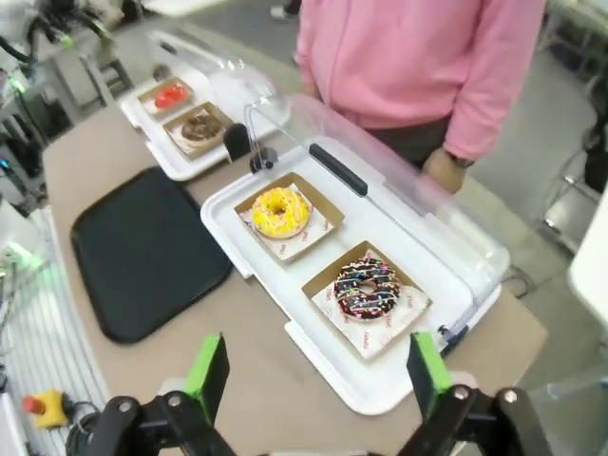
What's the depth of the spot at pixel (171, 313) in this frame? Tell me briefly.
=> Seen from the camera, the spot at pixel (171, 313) lies at a depth of 51.2cm.
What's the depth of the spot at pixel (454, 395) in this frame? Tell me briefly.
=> Seen from the camera, the spot at pixel (454, 395) lies at a depth of 8.6cm.
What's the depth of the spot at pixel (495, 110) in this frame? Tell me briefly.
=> Seen from the camera, the spot at pixel (495, 110) lies at a depth of 51.6cm.
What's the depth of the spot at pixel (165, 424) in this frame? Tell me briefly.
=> Seen from the camera, the spot at pixel (165, 424) lies at a depth of 8.5cm.
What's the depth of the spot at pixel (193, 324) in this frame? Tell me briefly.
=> Seen from the camera, the spot at pixel (193, 324) lies at a depth of 49.9cm.
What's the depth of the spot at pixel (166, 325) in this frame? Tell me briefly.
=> Seen from the camera, the spot at pixel (166, 325) lies at a depth of 50.9cm.
